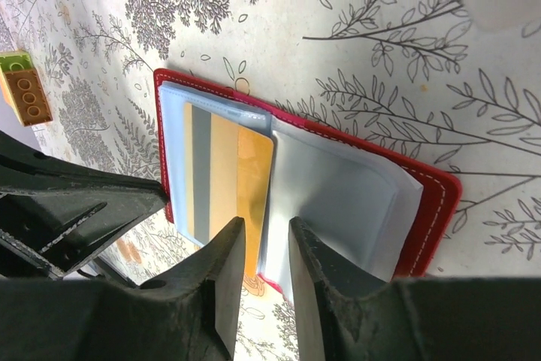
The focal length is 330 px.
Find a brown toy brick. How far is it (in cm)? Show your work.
Pixel: (22, 80)
Edges: (19, 71), (37, 124)
Size in the image = √((37 - 19)² + (124 - 71)²) = 56 px
Actual size ≈ 6.2 cm
Depth = focal length × actual size / size in the image = 330 × 6.2 / 56 = 36.5 cm
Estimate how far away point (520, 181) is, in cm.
8.6
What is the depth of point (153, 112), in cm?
21.4
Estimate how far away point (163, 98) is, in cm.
16.7
